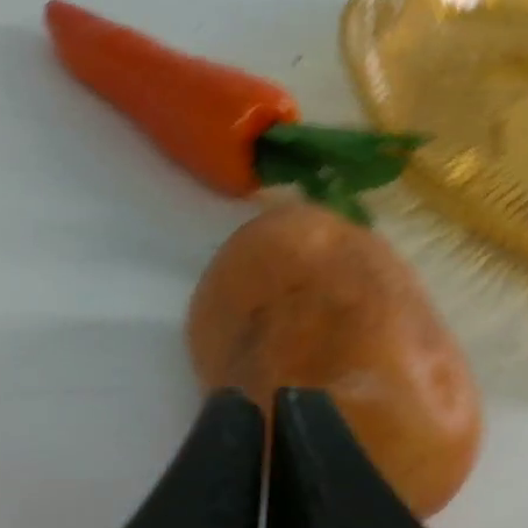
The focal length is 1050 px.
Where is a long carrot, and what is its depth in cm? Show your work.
Pixel: (220, 116)
Endpoints: (195, 177), (236, 69)
Span in the image = sqrt((236 - 195)^2 + (177 - 69)^2) = 116 px
Physical span ≈ 4.0 cm
Distance from the camera = focal length * physical span / span in the image = 1050 * 4.0 / 116 = 36.2 cm
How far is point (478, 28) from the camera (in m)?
0.452
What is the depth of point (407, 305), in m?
0.252
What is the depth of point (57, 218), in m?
0.353
